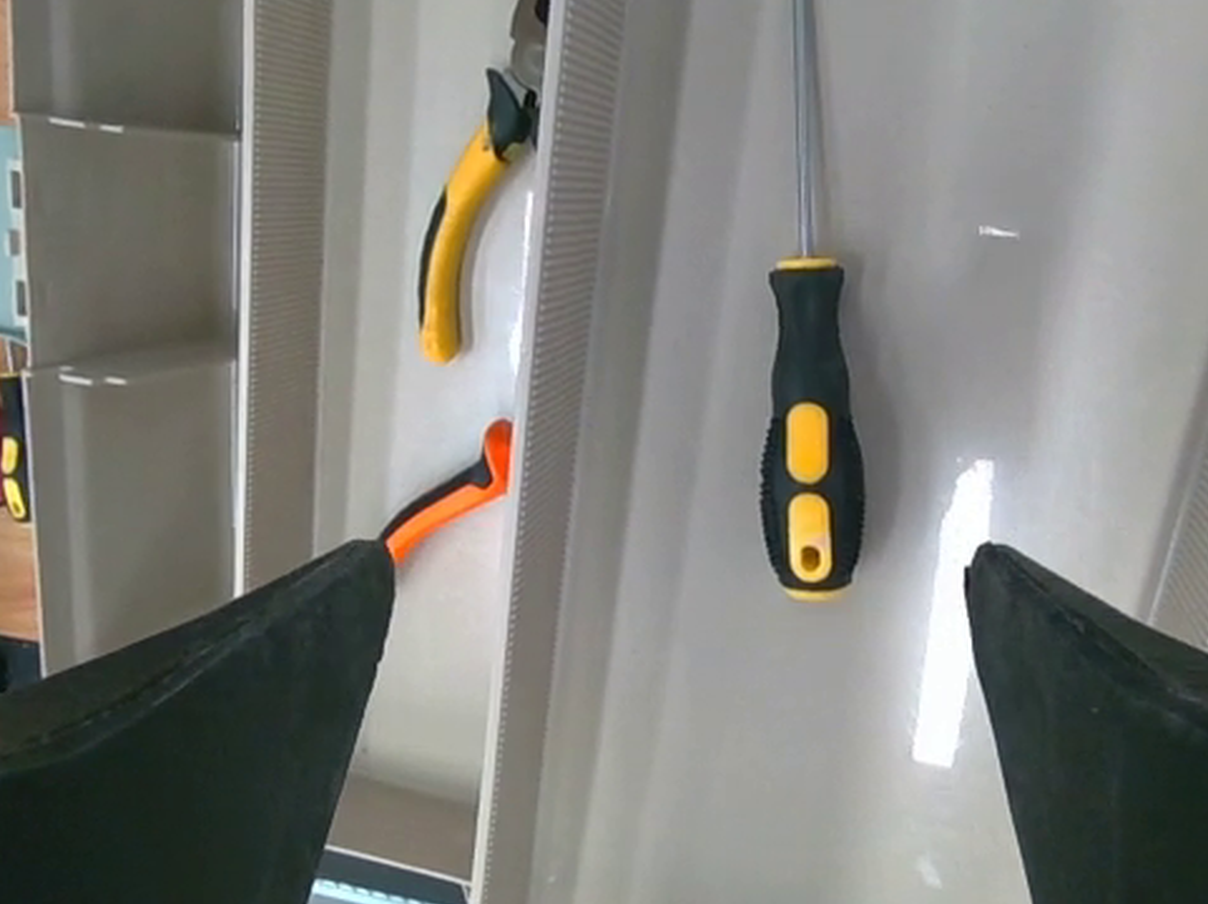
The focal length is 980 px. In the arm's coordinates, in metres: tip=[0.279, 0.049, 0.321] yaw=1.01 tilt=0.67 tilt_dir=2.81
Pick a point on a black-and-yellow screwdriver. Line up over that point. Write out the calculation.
Black-and-yellow screwdriver: pixel (812, 478)
Spot straight below the gripper: (763, 439)
Error right in the image ≈ 0.013 m
Error up in the image ≈ -0.009 m
Image right, in the arm's axes = (cos(yaw), sin(yaw)) = (cos(1.01), sin(1.01)) = (0.532, 0.847)
Image up, in the arm's axes = (-sin(yaw), cos(yaw)) = (-0.847, 0.532)
Move = error right × image right + error up × image up = 0.013 × (0.532, 0.847) + (-0.009) × (-0.847, 0.532) = (0.015, 0.006) m
New position = tip + move = (0.279, 0.049) + (0.015, 0.006) = (0.294, 0.055) m
Distance to move = √(0.015² + 0.006²) = 0.016 m
Already lined up (within 0.02 m)? 0.016 < 0.02, so yes
